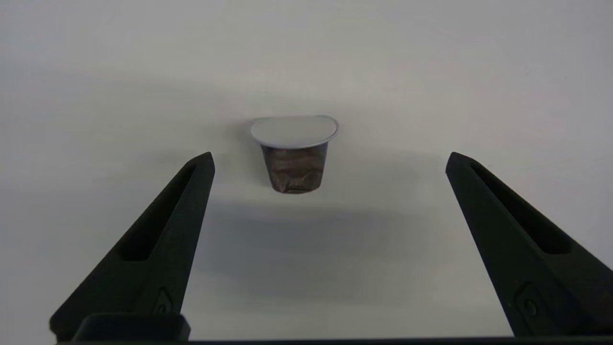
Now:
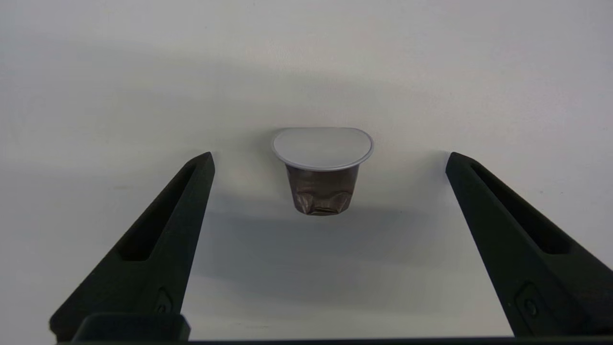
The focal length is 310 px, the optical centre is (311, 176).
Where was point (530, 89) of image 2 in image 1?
[476, 78]
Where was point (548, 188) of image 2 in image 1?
[498, 165]
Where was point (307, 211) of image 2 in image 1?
[283, 189]
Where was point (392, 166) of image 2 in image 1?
[359, 150]
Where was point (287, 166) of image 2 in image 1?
[262, 146]
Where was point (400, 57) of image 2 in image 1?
[361, 53]
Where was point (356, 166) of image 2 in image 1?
[325, 145]
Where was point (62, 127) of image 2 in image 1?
[51, 123]
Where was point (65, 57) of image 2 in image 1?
[53, 58]
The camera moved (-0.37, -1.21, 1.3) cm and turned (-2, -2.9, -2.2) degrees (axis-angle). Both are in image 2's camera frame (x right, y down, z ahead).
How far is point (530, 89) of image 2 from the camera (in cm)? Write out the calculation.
In image 1: (476, 78)
Lens distortion: small
Without the rotation = (476, 78) rotated by (2, 2.9, 2.2) degrees = (503, 70)
Shift in x = 503 - 530 = -27 px
Pixels from centre = 503 - 311 = 192 px
Depth = (focal length × move right - pixels from centre × move ahead) / shift = (310 × (-0.37) - 192 × 1.3) / (-27) = (-114.7 - 249.6) / (-27) = -364.3 / (-27) = 13.5 cm
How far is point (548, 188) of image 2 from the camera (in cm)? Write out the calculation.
In image 1: (498, 165)
Lens distortion: small
Without the rotation = (498, 165) rotated by (2, 2.9, 2.2) degrees = (521, 161)
Shift in x = 521 - 548 = -27 px
Pixels from centre = 521 - 311 = 210 px
Depth = (focal length × move right - pixels from centre × move ahead) / shift = (310 × (-0.37) - 210 × 1.3) / (-27) = (-114.7 - 273) / (-27) = -387.7 / (-27) = 14.4 cm
